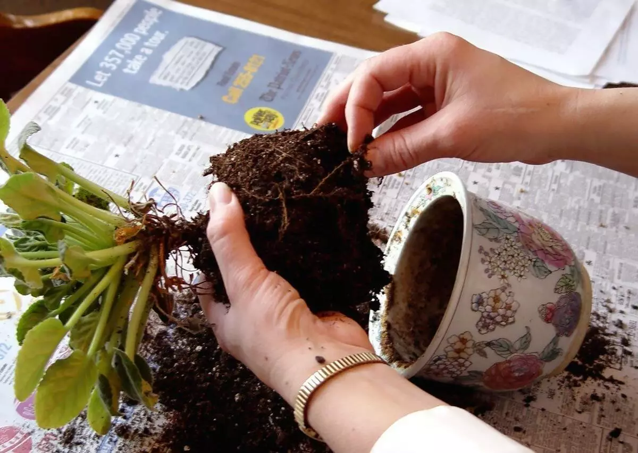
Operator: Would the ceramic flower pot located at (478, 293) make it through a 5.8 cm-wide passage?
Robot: no
